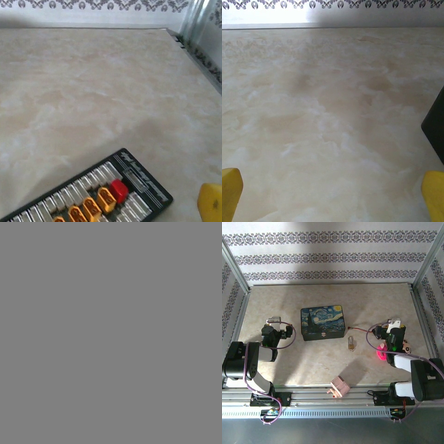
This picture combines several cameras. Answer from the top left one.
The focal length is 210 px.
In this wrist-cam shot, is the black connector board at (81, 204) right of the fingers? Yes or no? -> no
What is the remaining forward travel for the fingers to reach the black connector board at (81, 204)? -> approximately 56 mm
